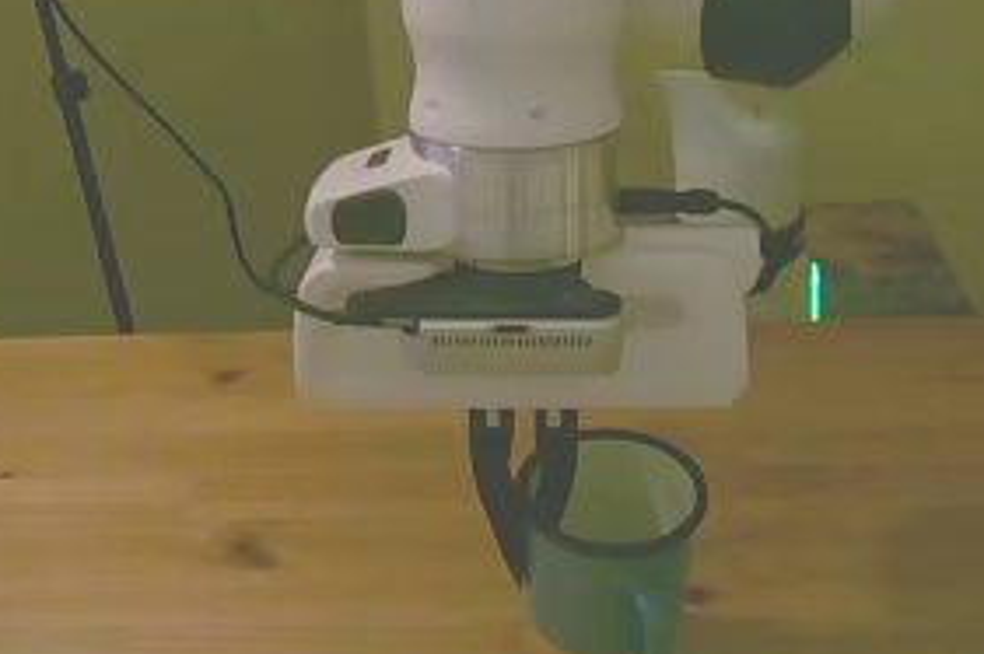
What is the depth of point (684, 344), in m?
0.588
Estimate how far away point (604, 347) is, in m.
0.590
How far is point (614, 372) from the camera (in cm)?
59.5
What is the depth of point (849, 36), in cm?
57.4
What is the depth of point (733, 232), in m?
0.579
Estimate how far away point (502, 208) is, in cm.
53.5
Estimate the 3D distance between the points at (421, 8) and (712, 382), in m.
0.200
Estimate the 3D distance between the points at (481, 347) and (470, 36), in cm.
14.0
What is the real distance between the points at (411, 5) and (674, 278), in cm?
15.3
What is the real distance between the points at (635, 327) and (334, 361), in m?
0.132
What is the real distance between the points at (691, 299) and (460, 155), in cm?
11.8
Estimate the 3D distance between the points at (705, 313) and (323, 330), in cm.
16.3
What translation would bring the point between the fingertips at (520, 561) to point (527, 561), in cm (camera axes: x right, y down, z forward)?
0.3, -0.1, -1.3
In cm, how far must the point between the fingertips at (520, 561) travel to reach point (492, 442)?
7.3
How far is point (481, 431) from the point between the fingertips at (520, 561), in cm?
7.9
